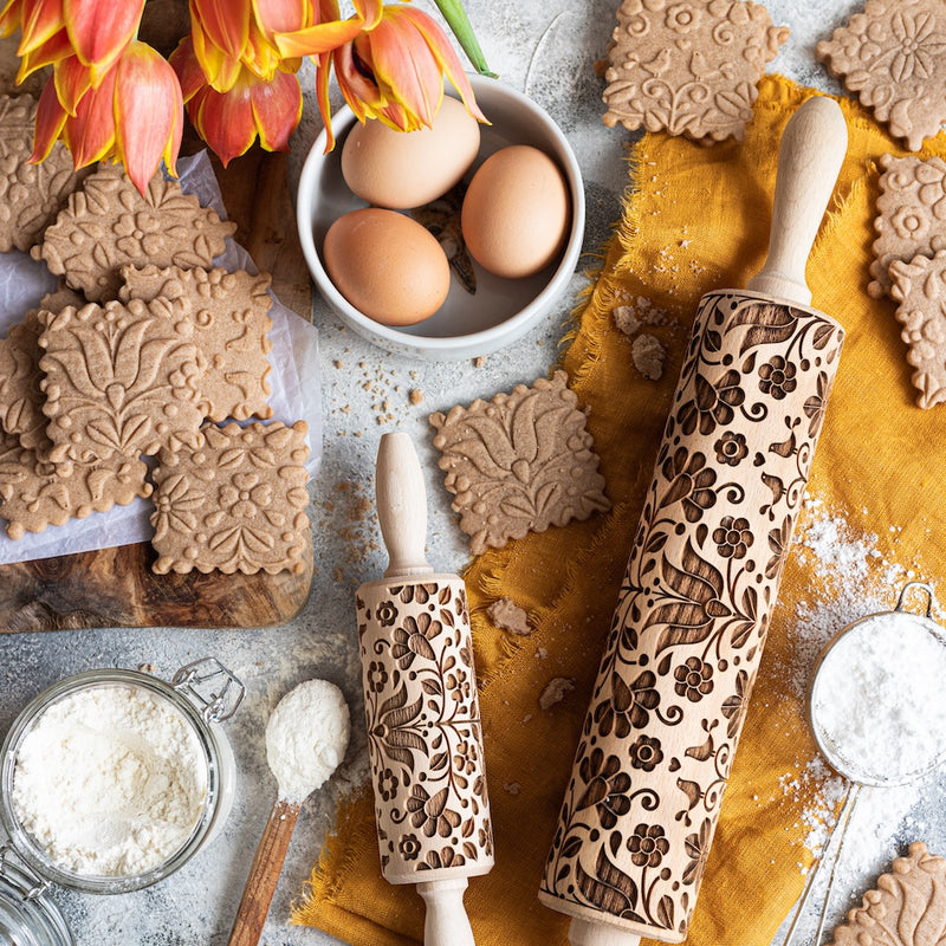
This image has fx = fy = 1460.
(1) What's the span of the brown egg @ (410, 157) along its longest direction? (Unit: inches)
Solution: It comes to about 2.2 inches.
(2) If you measured the square embossed cookie @ (128, 231) with a tape, what would you get along its longest side? (Unit: inches)
Solution: 3.3 inches.
(3) Can you tell whether the white ceramic bowl is broader than 2 inches? Write 1 for yes and 0 for no.
Solution: 1
(4) How wide must the gripper open to fit around the large engraved rolling pin @ (699, 582)? (Unit: inches)
Solution: Best guess: 2.3 inches.
